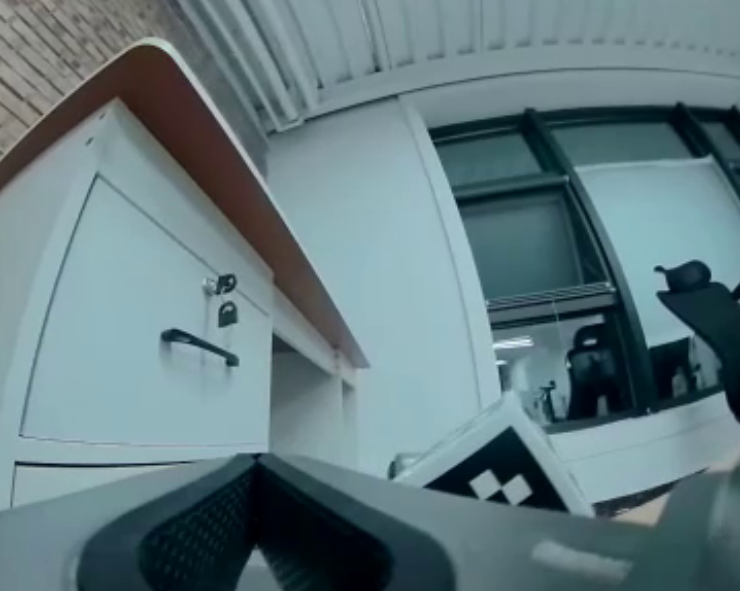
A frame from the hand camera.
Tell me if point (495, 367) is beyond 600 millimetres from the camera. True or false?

true

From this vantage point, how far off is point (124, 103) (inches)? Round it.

7 inches

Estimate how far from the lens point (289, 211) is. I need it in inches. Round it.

75 inches

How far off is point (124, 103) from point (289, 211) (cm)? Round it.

181 centimetres

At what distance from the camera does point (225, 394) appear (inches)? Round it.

11 inches

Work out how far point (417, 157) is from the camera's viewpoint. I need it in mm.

1961 millimetres

